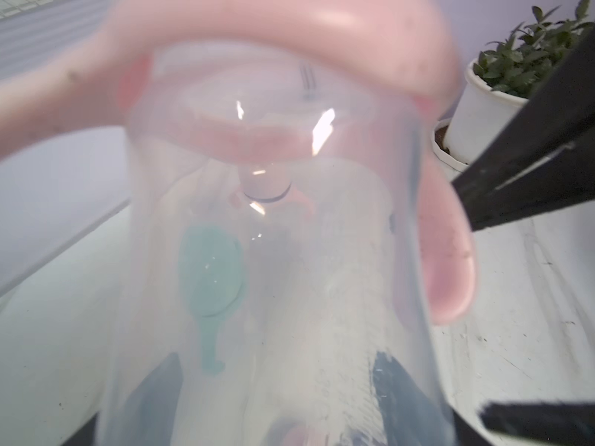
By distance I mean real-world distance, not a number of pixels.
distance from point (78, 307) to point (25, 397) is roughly 0.108 metres
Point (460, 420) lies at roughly 0.069 metres from the camera.
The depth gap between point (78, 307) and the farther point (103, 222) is 0.090 metres.
